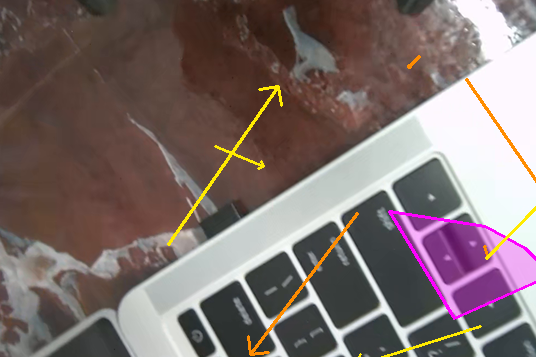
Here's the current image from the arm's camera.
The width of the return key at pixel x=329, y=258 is 0.016 m.
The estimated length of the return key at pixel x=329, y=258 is 0.030 m.
